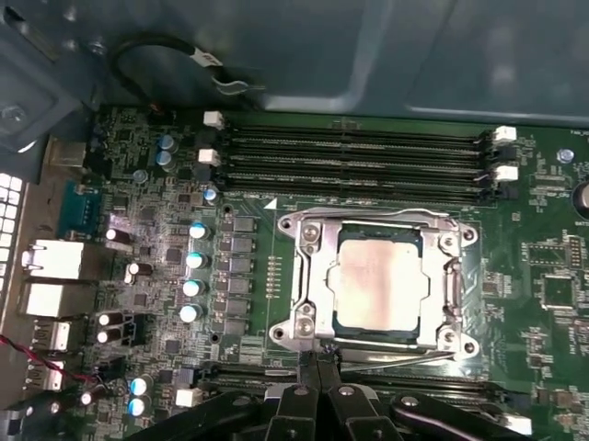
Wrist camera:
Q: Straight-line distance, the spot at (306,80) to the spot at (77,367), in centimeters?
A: Close to 18.3 cm.
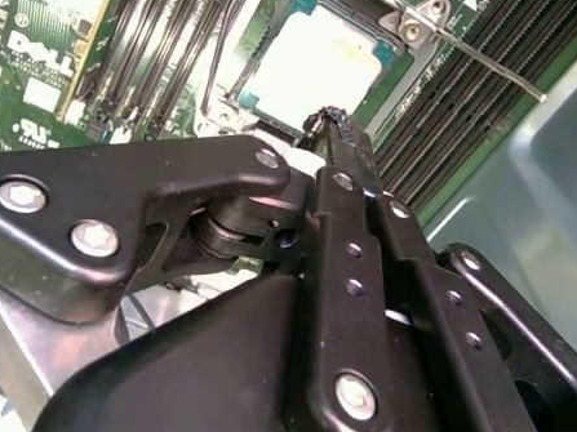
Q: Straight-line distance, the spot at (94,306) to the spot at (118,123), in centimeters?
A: Close to 15.5 cm.
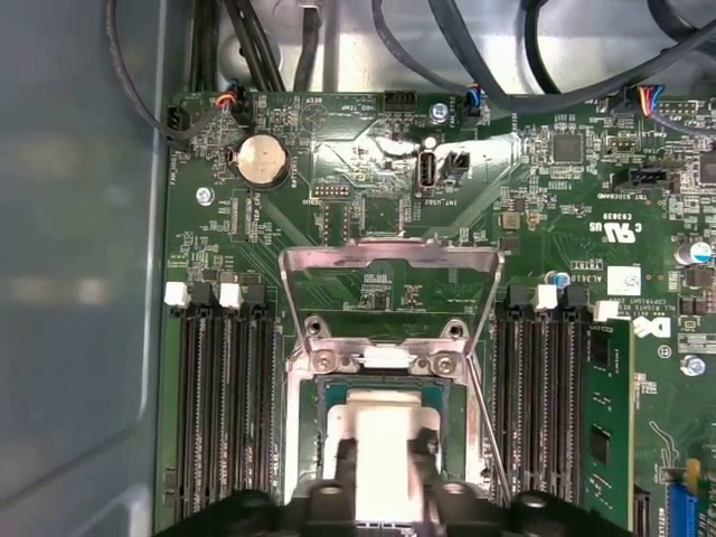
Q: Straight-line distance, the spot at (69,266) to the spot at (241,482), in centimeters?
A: Close to 10.4 cm.
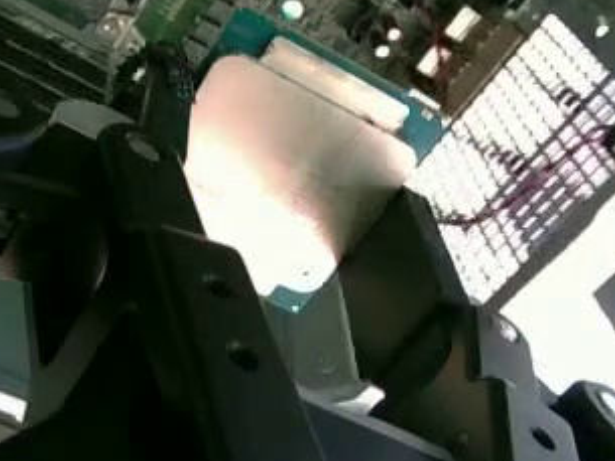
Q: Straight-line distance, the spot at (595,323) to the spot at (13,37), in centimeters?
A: Close to 34.3 cm.
